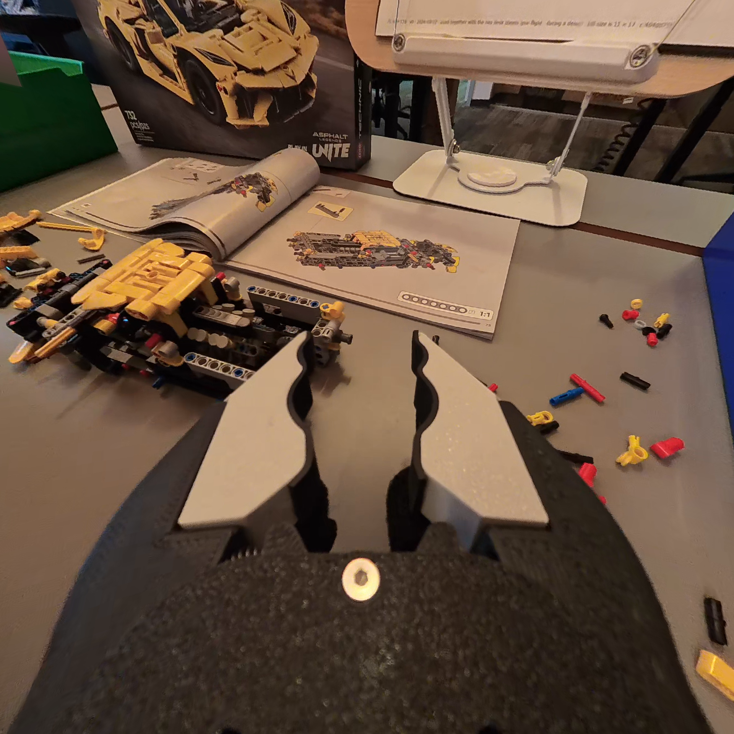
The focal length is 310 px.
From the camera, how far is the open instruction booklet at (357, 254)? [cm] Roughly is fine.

The open instruction booklet at (357, 254) sits about 31 centimeters away.

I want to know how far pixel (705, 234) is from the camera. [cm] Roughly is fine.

It's 32 centimeters away.

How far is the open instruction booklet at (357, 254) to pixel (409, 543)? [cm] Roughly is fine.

About 25 centimeters.

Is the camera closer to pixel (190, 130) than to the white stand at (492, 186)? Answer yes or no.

no

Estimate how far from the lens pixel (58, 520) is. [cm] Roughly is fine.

16 centimeters.

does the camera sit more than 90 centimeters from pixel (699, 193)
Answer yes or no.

no

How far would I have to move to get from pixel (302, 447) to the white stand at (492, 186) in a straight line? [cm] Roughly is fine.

Roughly 43 centimeters.

